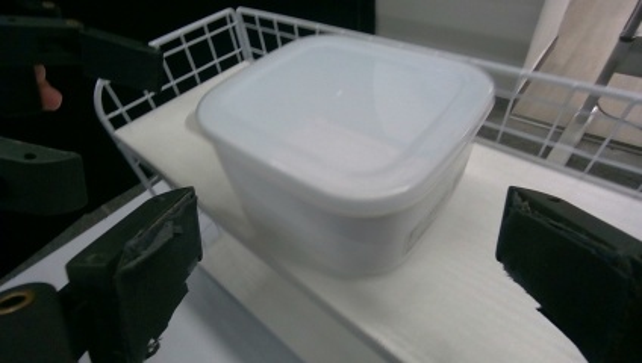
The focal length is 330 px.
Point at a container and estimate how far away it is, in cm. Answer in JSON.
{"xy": [341, 124], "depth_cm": 14.7}
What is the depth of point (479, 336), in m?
0.136
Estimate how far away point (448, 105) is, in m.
0.150
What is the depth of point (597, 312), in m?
0.064
